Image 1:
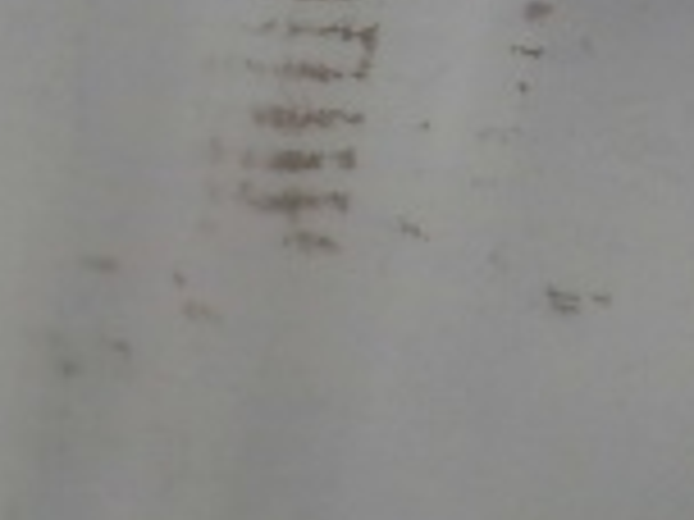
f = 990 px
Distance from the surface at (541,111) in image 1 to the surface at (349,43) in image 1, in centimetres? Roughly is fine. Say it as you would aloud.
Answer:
Five centimetres.
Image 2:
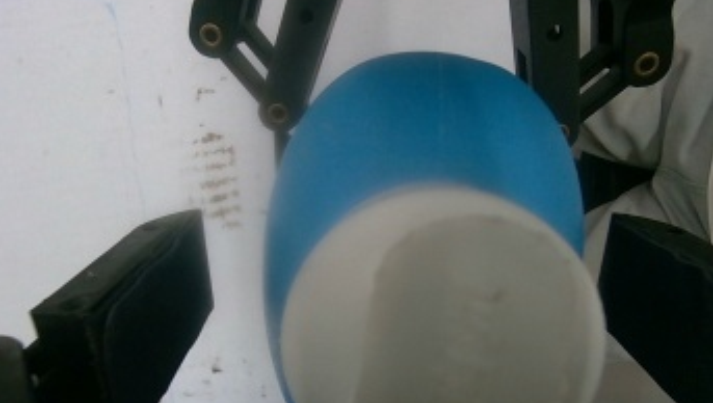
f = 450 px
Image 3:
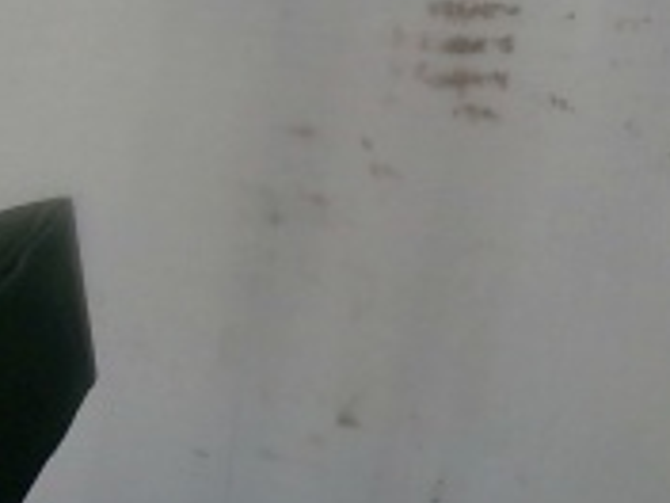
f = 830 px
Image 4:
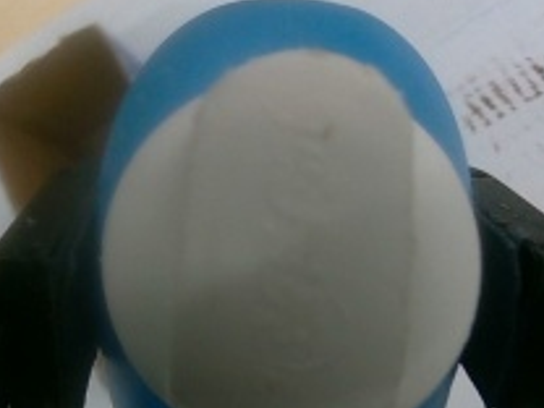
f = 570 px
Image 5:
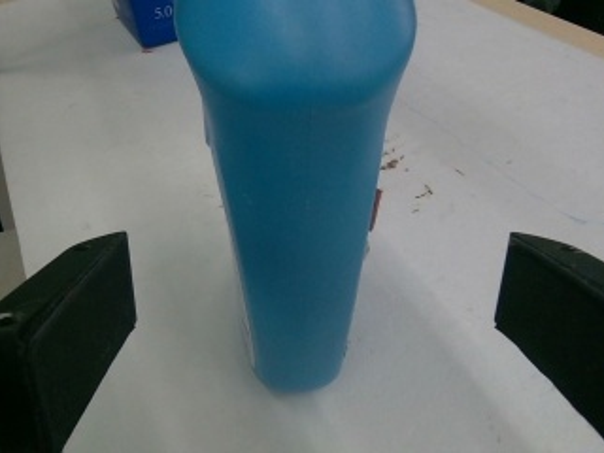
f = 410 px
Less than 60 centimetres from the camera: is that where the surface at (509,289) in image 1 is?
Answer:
Yes.
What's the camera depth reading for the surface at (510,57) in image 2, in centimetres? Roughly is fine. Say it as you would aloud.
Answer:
Thirty-two centimetres.
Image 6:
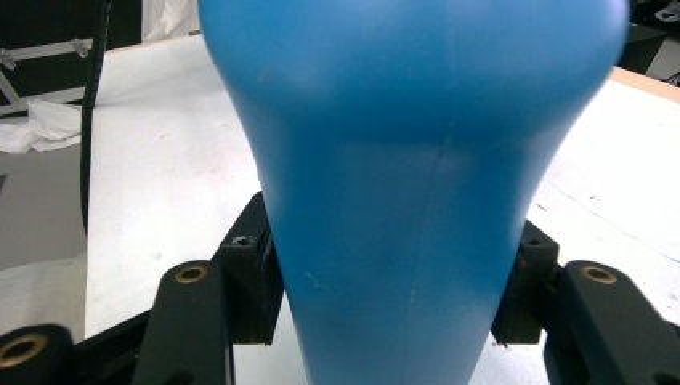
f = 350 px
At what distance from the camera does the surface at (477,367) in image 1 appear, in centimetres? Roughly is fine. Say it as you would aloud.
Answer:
Twenty-seven centimetres.
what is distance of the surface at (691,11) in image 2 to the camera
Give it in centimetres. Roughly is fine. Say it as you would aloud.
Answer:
Forty-one centimetres.
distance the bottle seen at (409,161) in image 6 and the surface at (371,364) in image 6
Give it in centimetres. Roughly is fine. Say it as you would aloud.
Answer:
Five centimetres.
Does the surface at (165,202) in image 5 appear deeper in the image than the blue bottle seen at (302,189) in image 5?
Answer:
Yes.
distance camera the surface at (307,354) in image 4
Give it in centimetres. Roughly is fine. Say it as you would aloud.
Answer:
Seven centimetres.
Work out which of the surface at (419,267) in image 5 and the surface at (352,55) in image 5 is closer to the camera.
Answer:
The surface at (352,55) in image 5.
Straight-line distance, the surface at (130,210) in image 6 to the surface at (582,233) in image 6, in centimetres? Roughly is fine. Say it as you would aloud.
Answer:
Thirty centimetres.
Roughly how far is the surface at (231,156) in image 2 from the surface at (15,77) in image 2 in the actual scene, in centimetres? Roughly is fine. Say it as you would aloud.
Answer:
Eighteen centimetres.
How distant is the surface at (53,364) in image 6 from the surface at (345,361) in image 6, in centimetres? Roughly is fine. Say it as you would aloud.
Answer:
Five centimetres.
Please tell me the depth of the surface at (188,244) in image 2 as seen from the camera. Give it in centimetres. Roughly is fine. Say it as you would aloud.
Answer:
Ten centimetres.
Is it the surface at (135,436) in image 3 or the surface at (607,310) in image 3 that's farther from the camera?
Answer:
The surface at (135,436) in image 3.
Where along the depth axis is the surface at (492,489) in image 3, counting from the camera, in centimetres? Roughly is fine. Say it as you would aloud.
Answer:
Twenty-nine centimetres.
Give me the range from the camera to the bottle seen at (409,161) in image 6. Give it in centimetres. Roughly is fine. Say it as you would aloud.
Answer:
Four centimetres.
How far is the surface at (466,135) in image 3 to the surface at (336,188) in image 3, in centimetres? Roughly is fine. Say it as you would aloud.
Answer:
Five centimetres.
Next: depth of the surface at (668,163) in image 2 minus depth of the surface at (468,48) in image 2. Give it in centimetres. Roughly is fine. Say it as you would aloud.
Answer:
Twelve centimetres.
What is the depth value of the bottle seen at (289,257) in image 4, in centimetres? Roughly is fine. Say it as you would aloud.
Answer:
Seven centimetres.
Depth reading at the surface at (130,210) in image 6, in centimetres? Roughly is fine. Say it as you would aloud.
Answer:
Twenty-five centimetres.
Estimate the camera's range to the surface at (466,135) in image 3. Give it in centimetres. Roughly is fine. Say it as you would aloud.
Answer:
Twenty-seven centimetres.
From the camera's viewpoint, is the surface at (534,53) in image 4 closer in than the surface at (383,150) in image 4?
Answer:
No.
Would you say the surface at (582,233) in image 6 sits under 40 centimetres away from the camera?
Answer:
Yes.
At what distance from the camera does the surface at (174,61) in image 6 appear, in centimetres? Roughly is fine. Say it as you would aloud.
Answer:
Forty-six centimetres.
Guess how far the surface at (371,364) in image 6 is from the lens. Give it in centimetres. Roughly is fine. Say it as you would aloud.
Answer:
Eight centimetres.
